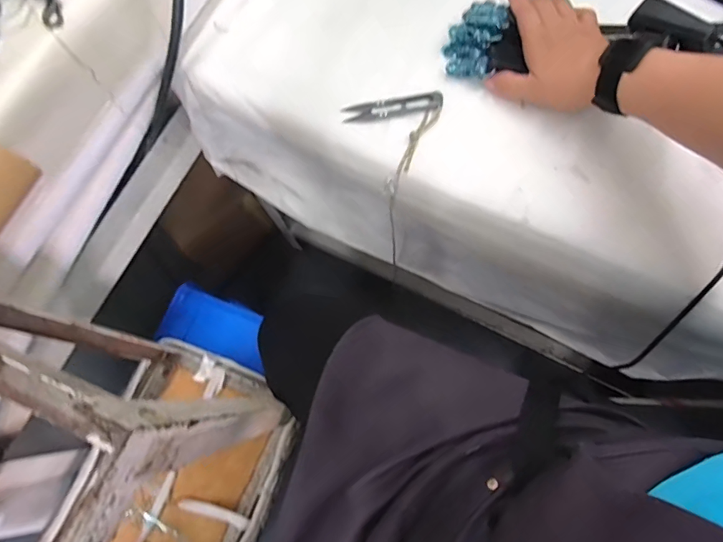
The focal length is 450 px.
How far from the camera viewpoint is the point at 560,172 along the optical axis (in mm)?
441

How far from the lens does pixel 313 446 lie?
482mm

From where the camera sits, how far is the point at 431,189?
1.509ft

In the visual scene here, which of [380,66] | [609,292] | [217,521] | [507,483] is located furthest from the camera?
[217,521]

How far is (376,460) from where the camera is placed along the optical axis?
0.443 m

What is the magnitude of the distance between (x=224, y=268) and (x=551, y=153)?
86.4 centimetres

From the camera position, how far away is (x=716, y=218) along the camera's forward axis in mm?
393

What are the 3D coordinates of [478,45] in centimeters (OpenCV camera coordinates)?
(12.4, -23.9, 47.3)

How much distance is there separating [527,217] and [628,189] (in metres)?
0.104

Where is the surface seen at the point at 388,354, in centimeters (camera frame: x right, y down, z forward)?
(2.8, 8.4, 45.5)

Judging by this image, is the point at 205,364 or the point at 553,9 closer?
the point at 553,9

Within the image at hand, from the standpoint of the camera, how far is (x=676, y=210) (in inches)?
16.06

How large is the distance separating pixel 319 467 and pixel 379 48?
0.499m

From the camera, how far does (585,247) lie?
423 mm

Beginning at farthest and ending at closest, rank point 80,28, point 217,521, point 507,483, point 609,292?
point 217,521 > point 609,292 > point 80,28 > point 507,483

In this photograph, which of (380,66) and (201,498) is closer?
(380,66)

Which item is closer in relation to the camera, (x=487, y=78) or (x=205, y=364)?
(x=487, y=78)

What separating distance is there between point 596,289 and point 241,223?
877 mm

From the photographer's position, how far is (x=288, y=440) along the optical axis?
65.3cm

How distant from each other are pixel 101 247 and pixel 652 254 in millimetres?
606

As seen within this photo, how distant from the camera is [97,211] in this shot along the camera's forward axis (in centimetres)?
52.8

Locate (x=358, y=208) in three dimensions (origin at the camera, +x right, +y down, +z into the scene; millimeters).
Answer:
(-3, -91, 662)

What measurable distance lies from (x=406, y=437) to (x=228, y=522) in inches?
14.07
